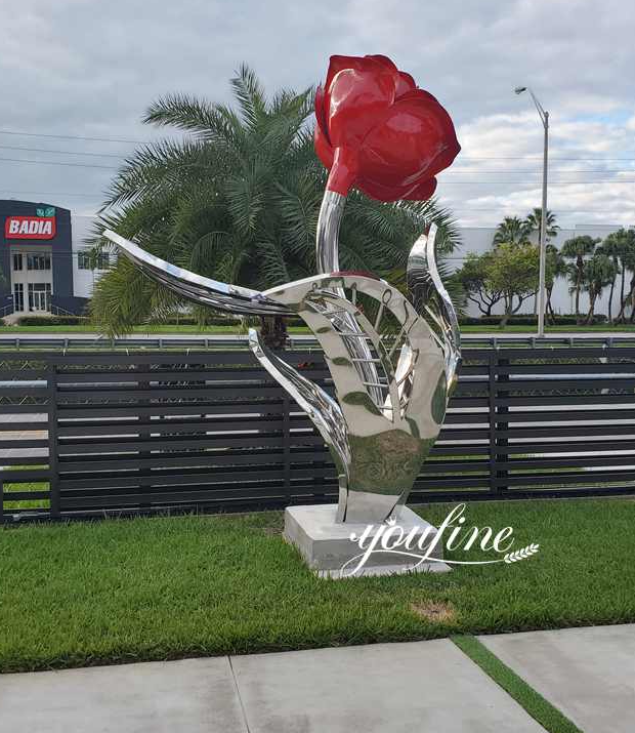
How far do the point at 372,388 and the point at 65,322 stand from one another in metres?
39.2

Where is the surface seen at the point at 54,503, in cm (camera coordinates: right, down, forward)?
(-217, 113, 634)

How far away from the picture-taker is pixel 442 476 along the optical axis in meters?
7.22

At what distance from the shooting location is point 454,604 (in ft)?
14.9

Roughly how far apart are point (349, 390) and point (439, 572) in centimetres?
135

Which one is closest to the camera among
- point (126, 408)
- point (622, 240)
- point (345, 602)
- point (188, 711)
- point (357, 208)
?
point (188, 711)

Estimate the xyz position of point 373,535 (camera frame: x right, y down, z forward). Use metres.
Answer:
(0.38, 1.15, 5.24)

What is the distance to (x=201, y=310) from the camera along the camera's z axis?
350 inches

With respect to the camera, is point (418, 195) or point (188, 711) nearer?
point (188, 711)

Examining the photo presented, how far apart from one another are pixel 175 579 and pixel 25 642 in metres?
1.09

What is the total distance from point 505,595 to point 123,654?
7.32 ft

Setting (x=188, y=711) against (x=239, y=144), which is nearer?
(x=188, y=711)

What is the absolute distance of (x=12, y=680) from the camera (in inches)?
145

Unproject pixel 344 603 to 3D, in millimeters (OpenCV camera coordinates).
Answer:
(158, 1374, 4510)

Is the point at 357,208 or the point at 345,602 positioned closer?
the point at 345,602

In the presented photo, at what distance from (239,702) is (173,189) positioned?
6233mm

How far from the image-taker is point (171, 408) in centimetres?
665

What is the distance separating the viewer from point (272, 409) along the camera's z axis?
685 cm

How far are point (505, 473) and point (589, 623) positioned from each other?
3.00 metres

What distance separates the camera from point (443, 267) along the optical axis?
9.63m

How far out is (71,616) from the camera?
4249mm

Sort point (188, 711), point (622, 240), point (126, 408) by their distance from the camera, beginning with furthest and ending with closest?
point (622, 240) > point (126, 408) > point (188, 711)

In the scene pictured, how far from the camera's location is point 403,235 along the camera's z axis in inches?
331
